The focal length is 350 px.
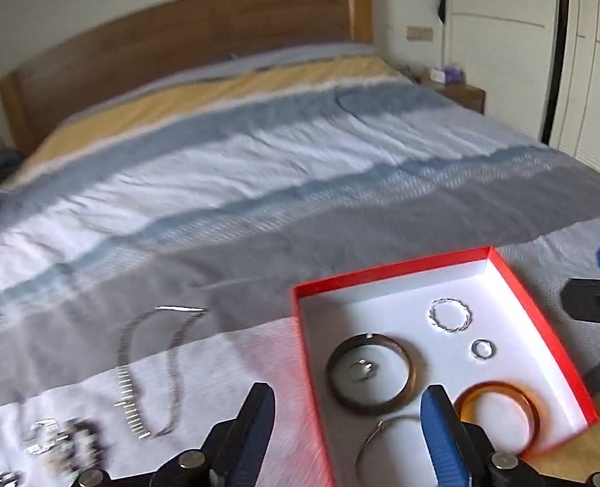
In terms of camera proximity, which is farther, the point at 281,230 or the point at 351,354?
the point at 281,230

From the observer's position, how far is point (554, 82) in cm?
110.9

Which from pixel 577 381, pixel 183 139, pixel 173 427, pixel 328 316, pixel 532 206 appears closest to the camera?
pixel 577 381

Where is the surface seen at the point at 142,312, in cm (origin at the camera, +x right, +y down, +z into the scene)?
(-17.8, 7.0, 36.4)

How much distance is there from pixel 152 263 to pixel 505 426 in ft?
1.409

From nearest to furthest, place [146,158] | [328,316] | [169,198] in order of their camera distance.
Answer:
1. [328,316]
2. [169,198]
3. [146,158]

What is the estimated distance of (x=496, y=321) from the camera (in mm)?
292

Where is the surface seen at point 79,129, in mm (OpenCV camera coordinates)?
(-844, -463, 1108)

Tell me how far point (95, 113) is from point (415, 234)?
129.8 centimetres

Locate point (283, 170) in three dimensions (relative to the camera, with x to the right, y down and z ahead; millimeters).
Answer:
(-31, -128, 608)

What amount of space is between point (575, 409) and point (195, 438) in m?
0.309

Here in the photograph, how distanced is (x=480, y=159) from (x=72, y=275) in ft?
2.354

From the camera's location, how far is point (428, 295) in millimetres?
329

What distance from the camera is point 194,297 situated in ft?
1.216

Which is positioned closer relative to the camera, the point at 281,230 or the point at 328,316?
the point at 328,316

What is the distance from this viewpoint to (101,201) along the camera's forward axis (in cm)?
64.8

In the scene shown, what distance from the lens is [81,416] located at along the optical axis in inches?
10.38

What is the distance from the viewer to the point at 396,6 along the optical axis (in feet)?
5.102

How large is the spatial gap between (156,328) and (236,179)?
0.332 meters

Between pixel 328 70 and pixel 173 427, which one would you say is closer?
pixel 173 427

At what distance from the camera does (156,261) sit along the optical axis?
43.4 centimetres

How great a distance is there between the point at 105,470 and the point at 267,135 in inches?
28.09

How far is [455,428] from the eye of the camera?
0.263 ft
